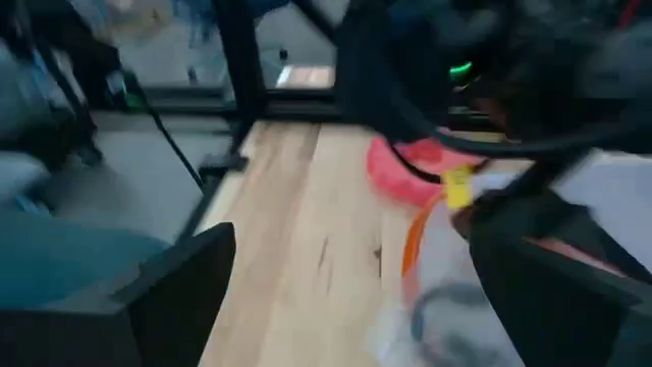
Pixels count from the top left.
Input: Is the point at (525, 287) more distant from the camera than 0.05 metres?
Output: Yes.
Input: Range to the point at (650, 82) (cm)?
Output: Somewhere near 13.8 centimetres.
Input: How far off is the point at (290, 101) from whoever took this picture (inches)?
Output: About 19.6 inches.
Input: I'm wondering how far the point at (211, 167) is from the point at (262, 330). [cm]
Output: It's about 22.8 centimetres.
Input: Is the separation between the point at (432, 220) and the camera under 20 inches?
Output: Yes.
